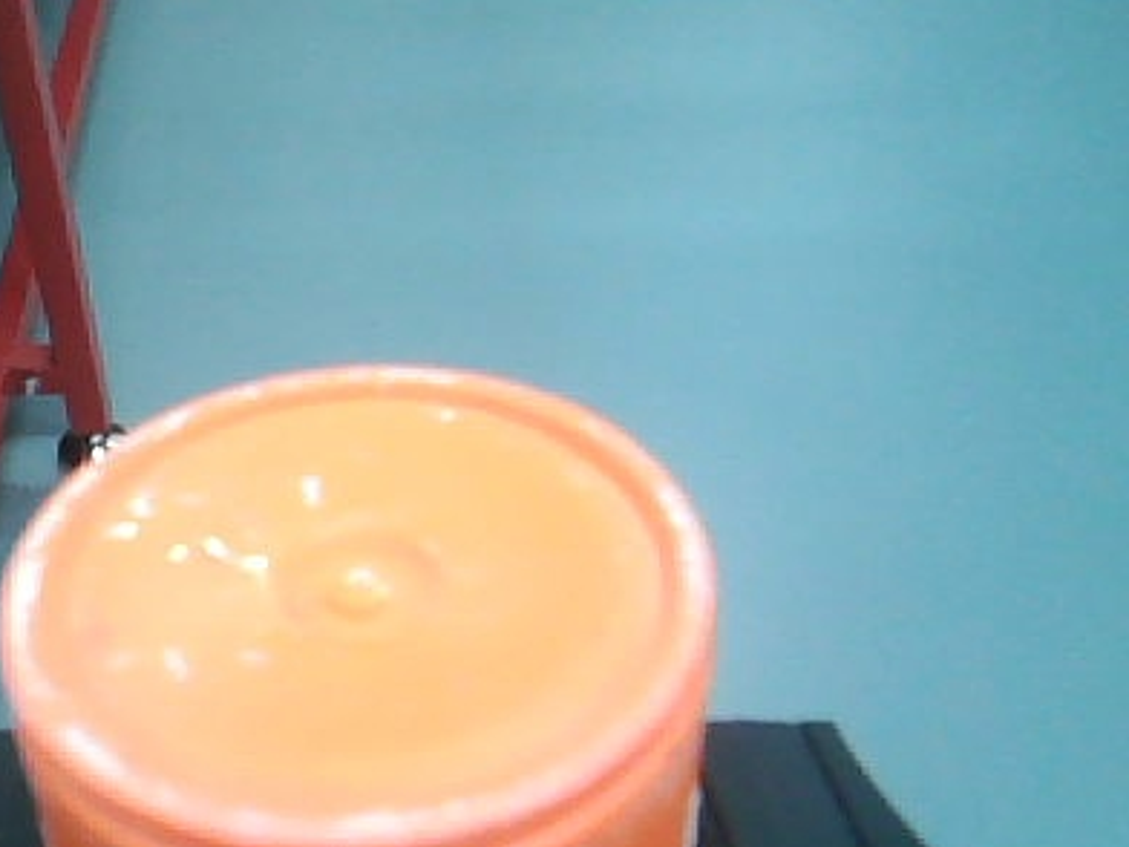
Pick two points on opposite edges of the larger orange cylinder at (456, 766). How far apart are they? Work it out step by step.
True size ≈ 4.7 cm
Edge pixels: (24, 766), (701, 766)
Size in pixels = 701 − 24 = 677 px
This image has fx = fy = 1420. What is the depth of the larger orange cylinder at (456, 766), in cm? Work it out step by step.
Depth = focal length × true size ÷ size in pixels = 1420 × 4.7 ÷ 677 = 9.9 cm
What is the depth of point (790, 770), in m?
0.116
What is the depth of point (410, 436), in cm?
11.7
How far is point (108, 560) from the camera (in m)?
0.108
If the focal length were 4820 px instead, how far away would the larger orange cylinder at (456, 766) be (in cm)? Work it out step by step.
Depth = focal length × true size ÷ size in pixels = 4820 × 4.7 ÷ 677 = 33.5 cm
